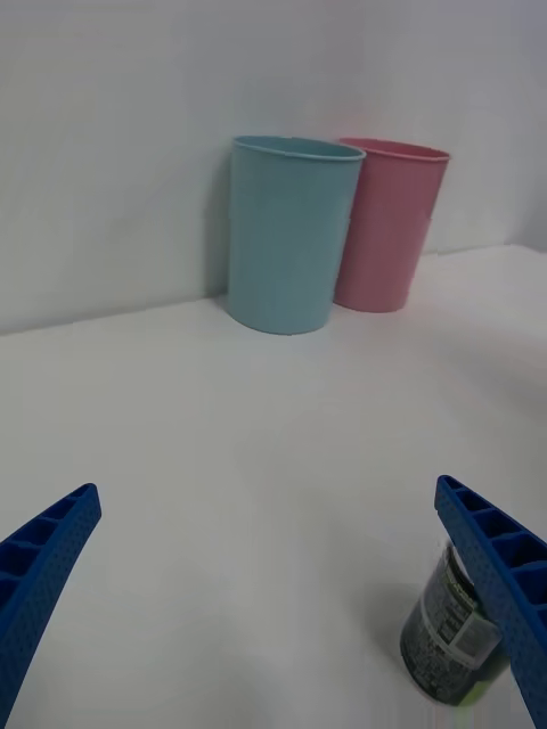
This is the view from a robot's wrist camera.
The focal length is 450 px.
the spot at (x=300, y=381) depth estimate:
20.4 inches
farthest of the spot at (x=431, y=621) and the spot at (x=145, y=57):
The spot at (x=145, y=57)
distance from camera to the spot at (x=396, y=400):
19.8 inches
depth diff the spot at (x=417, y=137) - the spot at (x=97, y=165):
9.7 inches
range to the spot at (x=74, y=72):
17.9 inches
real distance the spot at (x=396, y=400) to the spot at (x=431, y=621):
11.3 inches
